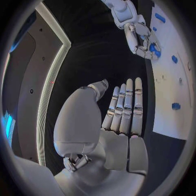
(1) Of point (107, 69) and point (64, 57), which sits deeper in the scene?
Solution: Point (64, 57)
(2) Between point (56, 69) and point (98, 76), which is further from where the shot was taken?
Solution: Point (56, 69)
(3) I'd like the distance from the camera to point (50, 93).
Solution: Approx. 101cm
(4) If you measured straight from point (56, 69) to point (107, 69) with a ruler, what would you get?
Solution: Approx. 122cm
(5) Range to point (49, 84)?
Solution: Approx. 96cm
